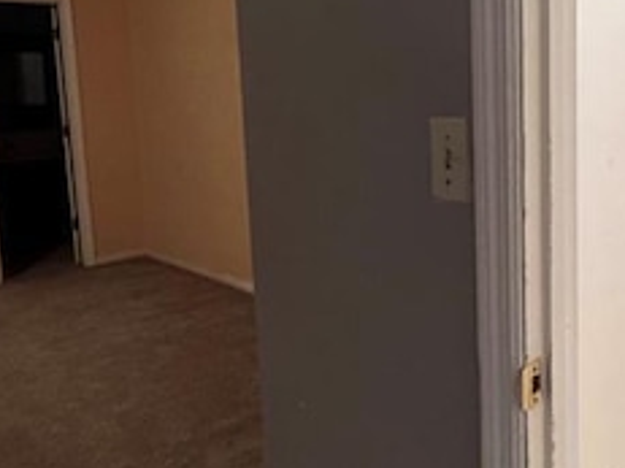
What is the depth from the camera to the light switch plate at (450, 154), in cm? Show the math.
Opposite edges: (450, 116), (451, 202)
True span across the line of sight ≈ 11.0 cm
Span in the image = √((451 - 450)² + (202 - 116)²) = 86 px
Focal length ≈ 670 px
Depth = focal length · true span / span in the image = 670 · 11.0 / 86 = 85.7 cm
